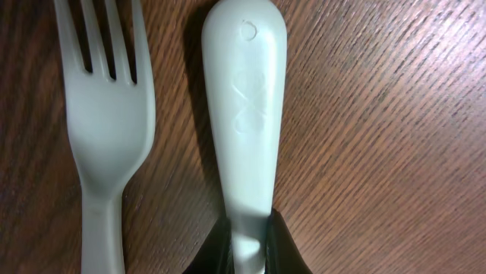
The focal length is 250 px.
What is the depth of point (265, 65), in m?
0.062
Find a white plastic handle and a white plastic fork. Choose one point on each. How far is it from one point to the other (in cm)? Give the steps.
White plastic handle: at (244, 30), depth ≈ 5.8 cm
White plastic fork: at (110, 105), depth ≈ 7.0 cm
Offset in the image plane ≈ 4.1 cm
Depth offset = 7.0 − 5.8 = 1.2 cm
Distance = √(offset in the image plane² + depth offset²) = √(4.1² + 1.2²) = 4.3 cm
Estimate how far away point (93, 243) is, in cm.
8.7
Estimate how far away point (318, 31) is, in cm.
6.7
